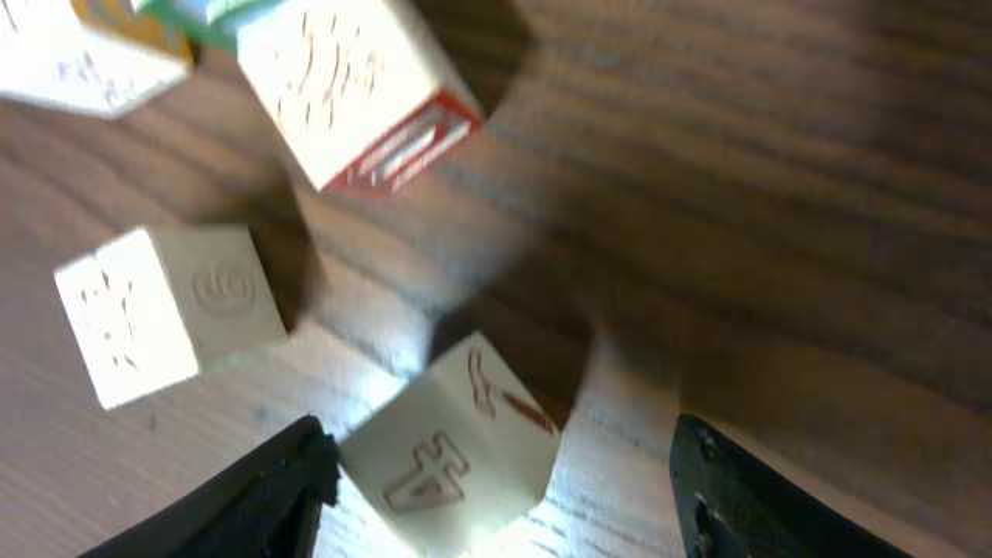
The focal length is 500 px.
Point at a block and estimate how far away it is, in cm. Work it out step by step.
Location: (166, 295)
Edge pixels: (140, 227), (195, 374)
Size in pixels = √((195 − 140)² + (374 − 227)²) = 157 px
Actual size ≈ 3.3 cm
Depth = focal length × actual size ÷ size in pixels = 500 × 3.3 ÷ 157 = 10.5 cm
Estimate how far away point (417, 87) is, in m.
0.088
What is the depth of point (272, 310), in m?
0.130
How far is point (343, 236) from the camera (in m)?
0.127
